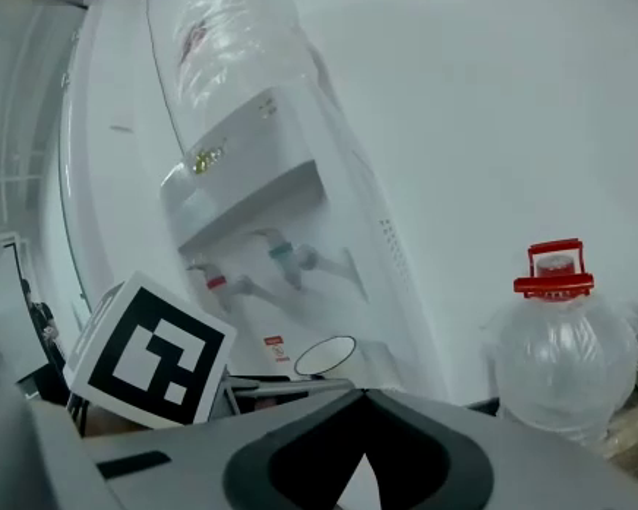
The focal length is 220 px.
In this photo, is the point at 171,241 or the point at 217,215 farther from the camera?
the point at 171,241

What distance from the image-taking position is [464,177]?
371 mm

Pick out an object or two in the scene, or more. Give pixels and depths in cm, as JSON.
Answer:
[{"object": "dispenser", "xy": [564, 347], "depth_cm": 17.5}]

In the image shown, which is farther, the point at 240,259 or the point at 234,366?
the point at 234,366

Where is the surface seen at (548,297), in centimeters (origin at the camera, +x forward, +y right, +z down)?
(20.1, 31.4, 5.5)

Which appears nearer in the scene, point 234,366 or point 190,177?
point 190,177

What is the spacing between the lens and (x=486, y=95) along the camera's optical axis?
0.321m

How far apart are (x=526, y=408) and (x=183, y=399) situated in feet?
1.508

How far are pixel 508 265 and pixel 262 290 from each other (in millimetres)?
471

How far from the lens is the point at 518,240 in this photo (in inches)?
13.38

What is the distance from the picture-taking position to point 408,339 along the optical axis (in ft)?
0.716

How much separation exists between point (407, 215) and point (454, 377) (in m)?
0.419

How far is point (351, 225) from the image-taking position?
21.4cm

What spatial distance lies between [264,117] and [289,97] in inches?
1.32

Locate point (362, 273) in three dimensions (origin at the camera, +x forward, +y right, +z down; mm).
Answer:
(221, 43, 19)

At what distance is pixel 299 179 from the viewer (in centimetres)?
22.7

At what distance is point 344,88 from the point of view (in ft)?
1.429

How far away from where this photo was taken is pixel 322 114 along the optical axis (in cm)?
20.1
